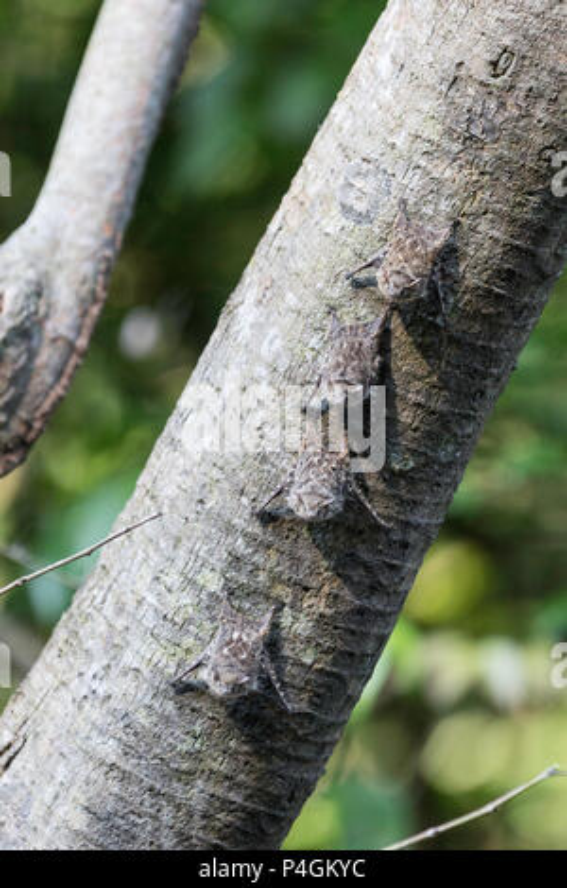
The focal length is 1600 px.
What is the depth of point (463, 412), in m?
0.689
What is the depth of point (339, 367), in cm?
66.5
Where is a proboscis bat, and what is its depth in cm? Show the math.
Location: (233, 660)
Opposite edges: (176, 692), (274, 611)
Apparent span = sqrt((274 - 176)^2 + (692 - 611)^2) = 127 px
True span ≈ 5.5 cm
Distance = focal length * true span / apparent span = 1600 * 5.5 / 127 = 69.3 cm
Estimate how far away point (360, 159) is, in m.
0.672
